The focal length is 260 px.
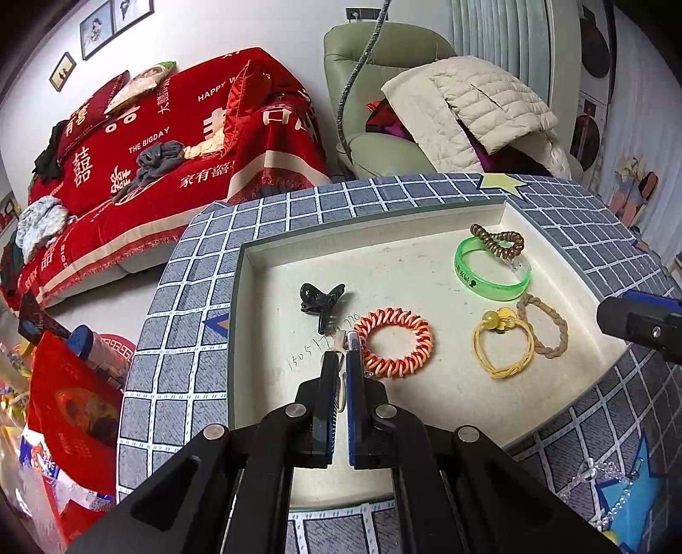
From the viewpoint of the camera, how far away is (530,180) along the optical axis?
359mm

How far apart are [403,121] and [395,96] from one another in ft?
0.390

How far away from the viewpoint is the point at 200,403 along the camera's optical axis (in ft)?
0.527

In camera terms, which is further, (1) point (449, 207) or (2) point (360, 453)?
(1) point (449, 207)

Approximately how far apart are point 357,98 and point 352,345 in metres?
1.093

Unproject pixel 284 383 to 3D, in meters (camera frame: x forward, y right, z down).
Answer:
(0.167, -0.040, 0.062)

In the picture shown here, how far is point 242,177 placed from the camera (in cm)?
72.0

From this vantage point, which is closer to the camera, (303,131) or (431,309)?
(431,309)

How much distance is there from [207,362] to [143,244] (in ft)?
3.261

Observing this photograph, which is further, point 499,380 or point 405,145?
point 405,145

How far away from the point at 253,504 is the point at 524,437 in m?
0.135

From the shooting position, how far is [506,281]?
0.683 feet

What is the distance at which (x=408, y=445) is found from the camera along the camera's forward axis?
0.063 metres

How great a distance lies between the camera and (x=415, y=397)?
15.2cm

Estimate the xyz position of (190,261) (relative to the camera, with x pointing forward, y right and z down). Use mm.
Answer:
(272, -181, -36)

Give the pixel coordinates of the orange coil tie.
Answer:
(393,343)

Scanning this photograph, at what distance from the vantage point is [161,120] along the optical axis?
3.127 ft

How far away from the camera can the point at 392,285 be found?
0.712 ft
